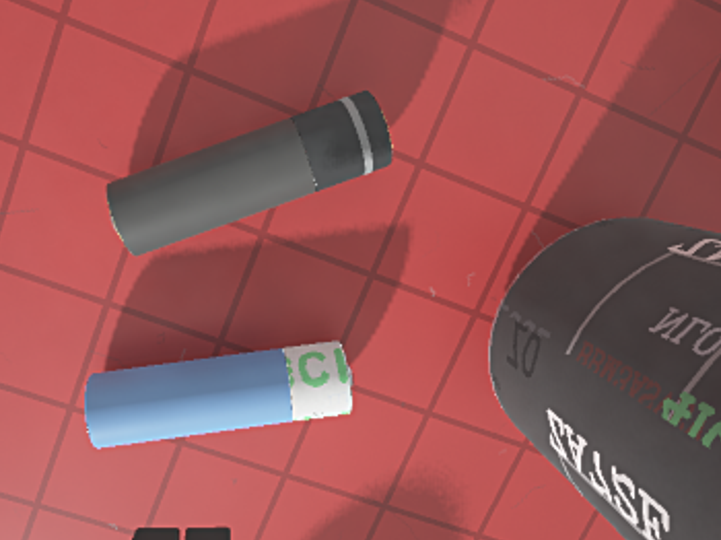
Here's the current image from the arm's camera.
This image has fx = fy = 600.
Prompt: in the picture how much farther away the spot at pixel (x=518, y=452) is than the battery located at (x=217, y=394)
(Unit: centimeters) Leave out the unit.
Response: 3.3

Prompt: in the picture how much farther away the spot at pixel (x=246, y=336) is than the spot at pixel (x=128, y=242)
(Unit: centimeters) Leave out the unit.
Response: 2.3

Prompt: Guess how far the spot at pixel (x=612, y=176) is from the lens. (Unit: centimeters) Leave out the unit.
Response: 13.2

Prompt: distance from camera to the spot at pixel (x=433, y=299)? (Unit: centimeters) Leave out the unit.
Response: 12.9

Prompt: What's the z-distance of the spot at pixel (x=328, y=326) from the camera? (Unit: centimeters) Leave out the unit.
Response: 12.6

Prompt: The spot at pixel (x=499, y=437) — depth? (Unit: centimeters) Leave out the unit.
Response: 14.1

Prompt: Work out how far the battery located at (x=217, y=394) is from the spot at pixel (x=499, y=437). (Unit: centimeters) Leave out the unit.
Response: 6.6

